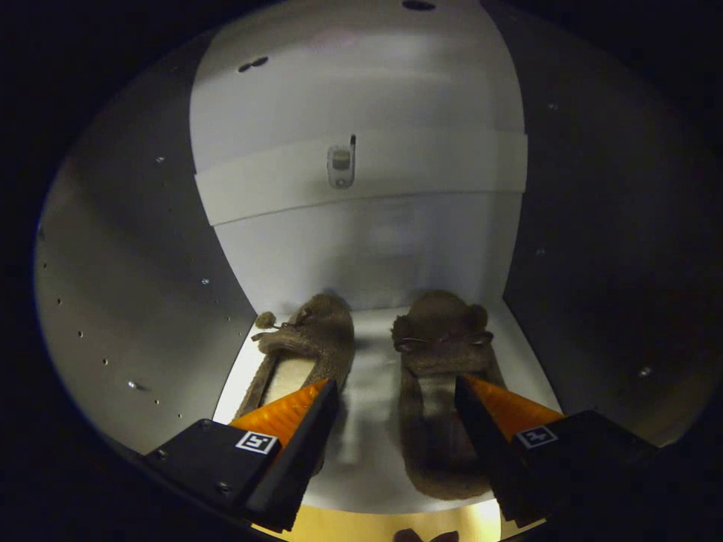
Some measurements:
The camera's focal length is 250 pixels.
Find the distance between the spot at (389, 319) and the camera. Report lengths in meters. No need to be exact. about 0.31 meters
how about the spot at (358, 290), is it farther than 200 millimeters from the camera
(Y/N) Y
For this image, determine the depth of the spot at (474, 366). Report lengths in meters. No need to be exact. about 0.18 meters
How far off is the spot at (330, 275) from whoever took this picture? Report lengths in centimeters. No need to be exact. about 31 centimeters
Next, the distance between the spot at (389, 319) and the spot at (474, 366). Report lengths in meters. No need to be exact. about 0.14 meters
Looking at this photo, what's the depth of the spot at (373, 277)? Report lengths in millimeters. about 307 millimeters
